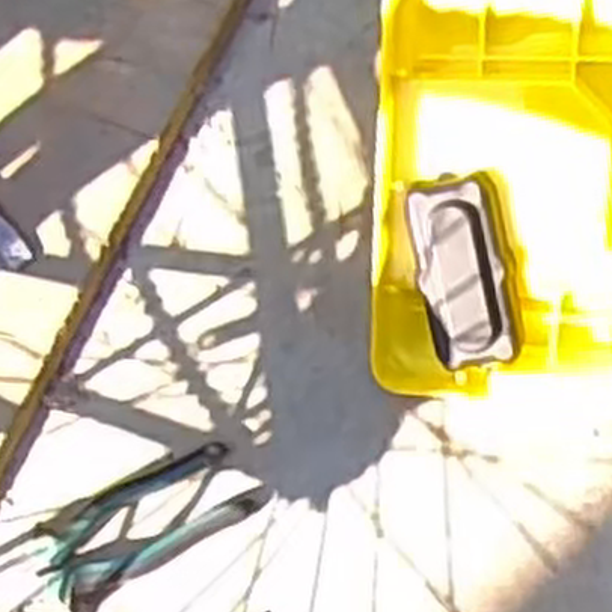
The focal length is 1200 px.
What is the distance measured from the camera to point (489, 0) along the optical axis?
654mm

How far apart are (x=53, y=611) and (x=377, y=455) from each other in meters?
0.212

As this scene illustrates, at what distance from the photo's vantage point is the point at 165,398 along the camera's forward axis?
0.739m

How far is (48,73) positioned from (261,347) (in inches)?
9.46

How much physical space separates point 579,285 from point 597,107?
0.324ft

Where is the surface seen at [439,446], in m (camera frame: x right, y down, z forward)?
(0.077, 0.082, 0.698)

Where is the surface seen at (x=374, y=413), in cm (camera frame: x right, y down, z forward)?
(4.0, 6.4, 71.4)

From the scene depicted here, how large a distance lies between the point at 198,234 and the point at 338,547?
219 mm

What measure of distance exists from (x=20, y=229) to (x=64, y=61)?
0.410 ft

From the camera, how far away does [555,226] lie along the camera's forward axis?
0.677 meters

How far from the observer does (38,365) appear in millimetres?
743

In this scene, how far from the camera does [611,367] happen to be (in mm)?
686

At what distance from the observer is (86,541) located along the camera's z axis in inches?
27.78

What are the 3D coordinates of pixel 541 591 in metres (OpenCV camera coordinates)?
(0.130, 0.158, 0.665)

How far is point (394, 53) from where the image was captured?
66.1 cm

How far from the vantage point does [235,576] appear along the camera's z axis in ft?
2.278

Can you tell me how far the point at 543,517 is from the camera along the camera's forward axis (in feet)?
2.218

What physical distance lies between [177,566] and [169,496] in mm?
46
